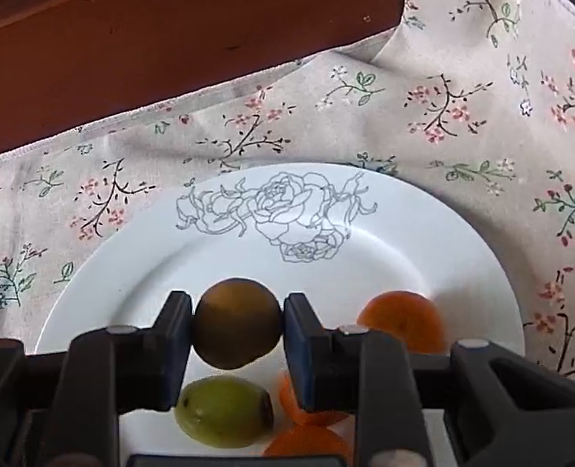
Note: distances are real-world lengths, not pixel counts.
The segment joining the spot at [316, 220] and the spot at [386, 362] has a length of 17 centimeters.
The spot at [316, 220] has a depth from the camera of 26 centimeters.
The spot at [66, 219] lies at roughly 31 centimeters from the camera.
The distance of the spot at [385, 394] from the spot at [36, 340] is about 23 centimeters.
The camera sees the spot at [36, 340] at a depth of 25 centimeters.
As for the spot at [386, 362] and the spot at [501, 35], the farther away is the spot at [501, 35].
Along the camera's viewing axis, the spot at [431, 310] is 19 centimeters out.
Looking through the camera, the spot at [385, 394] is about 8 centimeters away.
